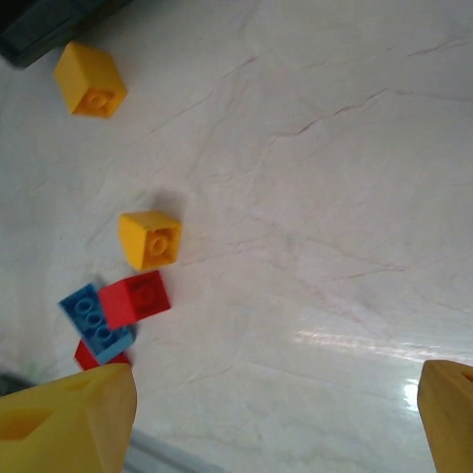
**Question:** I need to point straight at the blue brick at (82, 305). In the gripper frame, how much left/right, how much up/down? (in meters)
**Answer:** To center the blue brick at (82, 305) on the tool axis, the gripper moves 0.163 m to the left and 0.127 m down.

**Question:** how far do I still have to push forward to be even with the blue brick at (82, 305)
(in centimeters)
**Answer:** I'd say 20.3 cm.

